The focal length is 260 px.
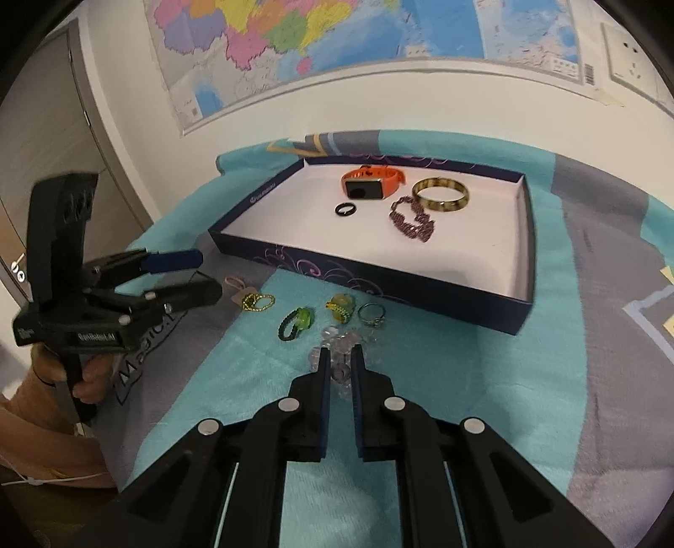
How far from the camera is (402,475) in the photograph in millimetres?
53

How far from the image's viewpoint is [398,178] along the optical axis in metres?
0.268

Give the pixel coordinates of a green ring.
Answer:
[297, 322]

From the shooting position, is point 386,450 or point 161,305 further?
point 161,305

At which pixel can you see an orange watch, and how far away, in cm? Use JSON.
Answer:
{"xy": [371, 183], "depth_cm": 25.2}

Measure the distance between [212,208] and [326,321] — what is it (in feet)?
1.071

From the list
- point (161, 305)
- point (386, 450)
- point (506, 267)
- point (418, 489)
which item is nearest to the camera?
point (418, 489)

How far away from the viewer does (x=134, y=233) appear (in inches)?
42.13

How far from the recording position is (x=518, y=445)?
90 mm

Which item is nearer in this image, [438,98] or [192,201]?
[438,98]

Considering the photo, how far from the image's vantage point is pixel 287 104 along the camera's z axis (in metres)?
0.376

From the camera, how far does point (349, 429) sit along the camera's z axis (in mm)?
124

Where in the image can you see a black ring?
(346, 209)

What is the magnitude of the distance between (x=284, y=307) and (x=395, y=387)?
103mm

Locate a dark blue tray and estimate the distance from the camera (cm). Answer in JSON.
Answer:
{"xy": [379, 282], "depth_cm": 16.5}

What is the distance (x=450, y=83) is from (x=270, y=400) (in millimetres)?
397

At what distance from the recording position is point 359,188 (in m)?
0.261

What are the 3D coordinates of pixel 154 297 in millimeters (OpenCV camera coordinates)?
(-110, 3, 126)

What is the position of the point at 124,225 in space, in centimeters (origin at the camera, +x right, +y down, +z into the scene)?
(-116.2, -35.7, 100.4)

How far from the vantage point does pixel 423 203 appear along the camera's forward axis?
0.233 meters

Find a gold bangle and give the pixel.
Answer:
[440,195]

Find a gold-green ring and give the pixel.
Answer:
[258, 302]

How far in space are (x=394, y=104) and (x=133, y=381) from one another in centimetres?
46.2
